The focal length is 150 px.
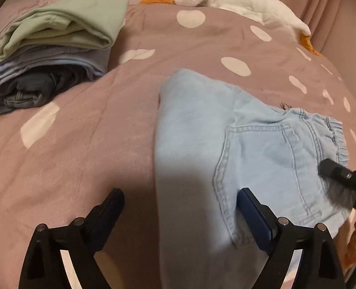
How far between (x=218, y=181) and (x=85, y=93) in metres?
0.19

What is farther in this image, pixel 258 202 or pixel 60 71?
pixel 60 71

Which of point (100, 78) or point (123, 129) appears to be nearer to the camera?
point (123, 129)

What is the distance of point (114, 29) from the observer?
0.14m

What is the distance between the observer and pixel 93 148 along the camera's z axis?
5.16 inches

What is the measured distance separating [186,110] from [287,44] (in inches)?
18.28

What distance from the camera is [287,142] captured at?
12.1 cm

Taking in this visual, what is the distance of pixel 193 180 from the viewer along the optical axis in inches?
3.59

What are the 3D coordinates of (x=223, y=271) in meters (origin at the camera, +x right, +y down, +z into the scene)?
(0.029, 0.083, 0.070)

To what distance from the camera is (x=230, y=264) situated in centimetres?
7.4

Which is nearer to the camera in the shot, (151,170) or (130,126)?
(151,170)

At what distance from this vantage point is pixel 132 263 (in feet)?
0.28

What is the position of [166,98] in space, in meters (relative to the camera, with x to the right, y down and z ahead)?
(-0.010, -0.039, 0.126)

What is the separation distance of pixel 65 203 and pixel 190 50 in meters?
0.31

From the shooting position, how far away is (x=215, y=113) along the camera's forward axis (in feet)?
0.36

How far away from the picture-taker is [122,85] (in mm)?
179

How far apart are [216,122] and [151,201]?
0.08 metres
